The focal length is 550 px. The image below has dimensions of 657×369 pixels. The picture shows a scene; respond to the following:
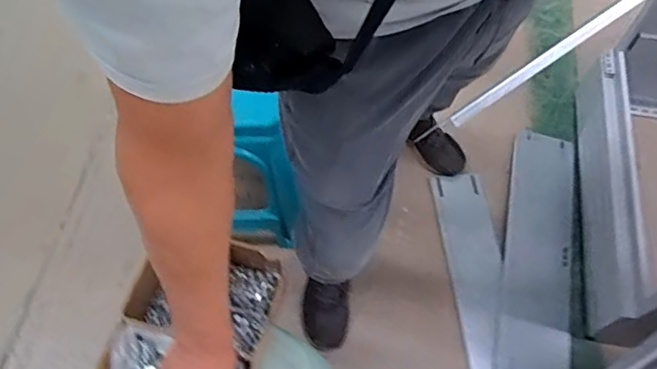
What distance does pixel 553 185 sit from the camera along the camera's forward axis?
1.432 m

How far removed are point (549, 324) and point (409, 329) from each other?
312 mm

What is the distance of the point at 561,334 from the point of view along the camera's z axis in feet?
4.026

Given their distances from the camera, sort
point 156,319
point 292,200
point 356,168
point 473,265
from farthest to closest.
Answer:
point 473,265
point 292,200
point 156,319
point 356,168

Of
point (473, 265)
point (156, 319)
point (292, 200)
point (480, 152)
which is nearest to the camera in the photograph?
point (156, 319)

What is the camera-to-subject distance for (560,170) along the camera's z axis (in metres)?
1.449

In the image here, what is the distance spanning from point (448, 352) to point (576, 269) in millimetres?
363

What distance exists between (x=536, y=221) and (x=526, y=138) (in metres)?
0.232

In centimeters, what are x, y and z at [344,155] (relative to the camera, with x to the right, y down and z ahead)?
(1.8, -3.3, 63.8)

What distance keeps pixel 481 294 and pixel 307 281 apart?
1.301ft

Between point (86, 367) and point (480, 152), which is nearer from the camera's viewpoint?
point (86, 367)

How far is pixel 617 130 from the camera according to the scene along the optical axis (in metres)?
1.329

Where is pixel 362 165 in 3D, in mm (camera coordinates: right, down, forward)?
(39, -22, 647)

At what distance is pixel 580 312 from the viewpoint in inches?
49.62

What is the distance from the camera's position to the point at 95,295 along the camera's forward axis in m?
1.261

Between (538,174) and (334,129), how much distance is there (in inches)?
38.46

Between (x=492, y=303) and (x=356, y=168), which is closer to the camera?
(x=356, y=168)

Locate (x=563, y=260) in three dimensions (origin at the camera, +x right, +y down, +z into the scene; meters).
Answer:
(0.551, 0.179, 1.327)

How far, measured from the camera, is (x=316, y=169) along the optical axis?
0.654m

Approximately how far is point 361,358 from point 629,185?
69.4 cm

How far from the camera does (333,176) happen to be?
65.3cm

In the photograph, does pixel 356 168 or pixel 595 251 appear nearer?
pixel 356 168

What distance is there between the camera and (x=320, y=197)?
2.201 feet
